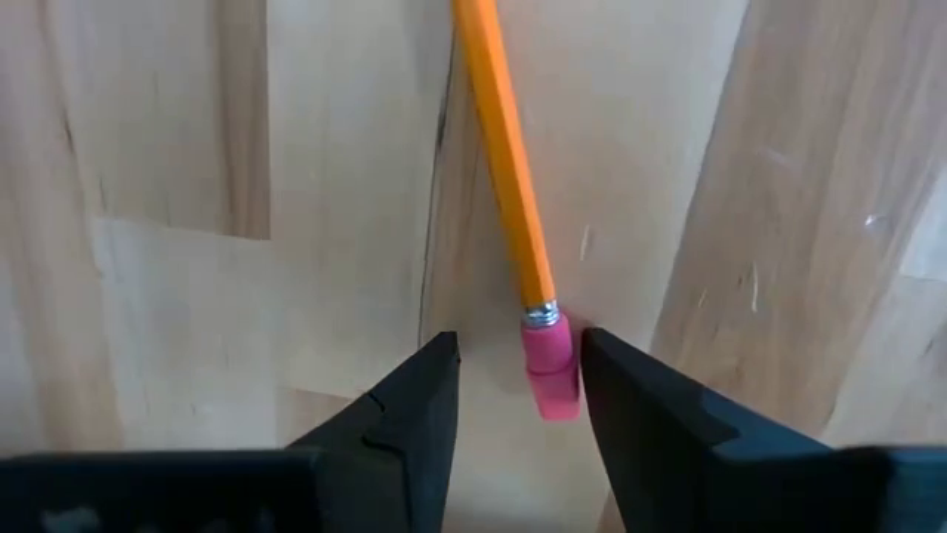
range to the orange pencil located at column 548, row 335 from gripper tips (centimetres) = 1
